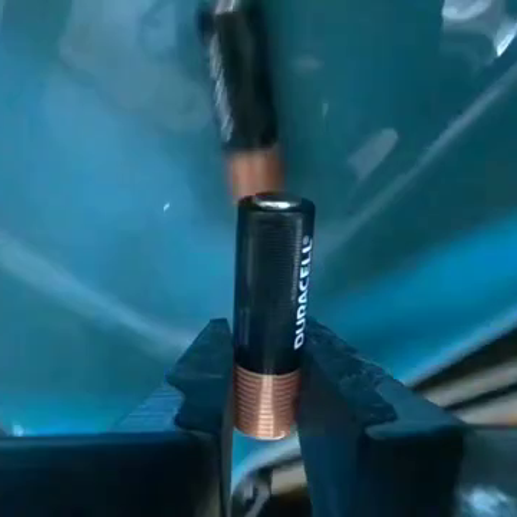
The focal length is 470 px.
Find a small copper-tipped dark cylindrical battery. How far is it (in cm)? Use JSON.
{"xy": [275, 214], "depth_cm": 8.1}
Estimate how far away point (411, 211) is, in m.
0.121
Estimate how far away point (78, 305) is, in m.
0.176
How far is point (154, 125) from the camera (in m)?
0.127
